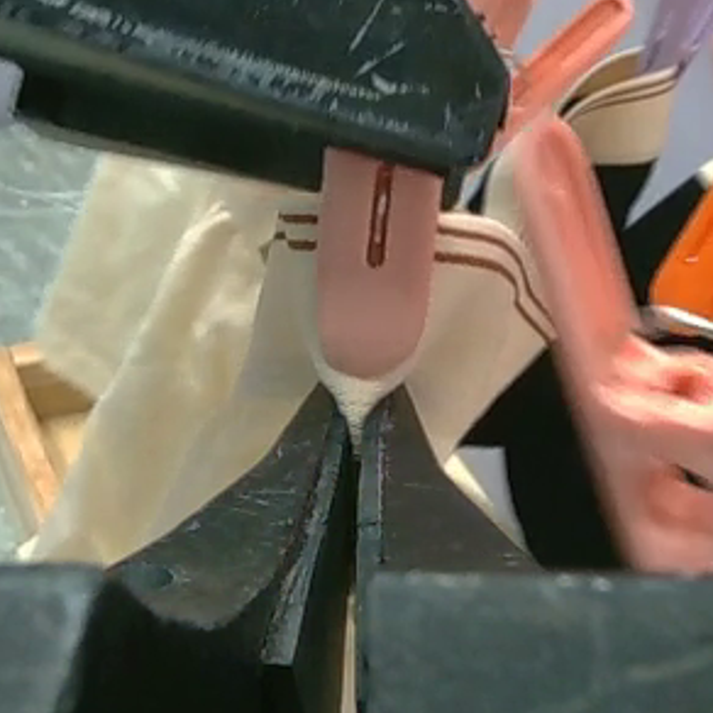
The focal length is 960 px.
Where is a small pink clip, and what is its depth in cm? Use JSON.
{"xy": [379, 216], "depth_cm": 12.4}
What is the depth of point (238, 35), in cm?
9.8
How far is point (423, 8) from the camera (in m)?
0.101
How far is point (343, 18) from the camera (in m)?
0.100
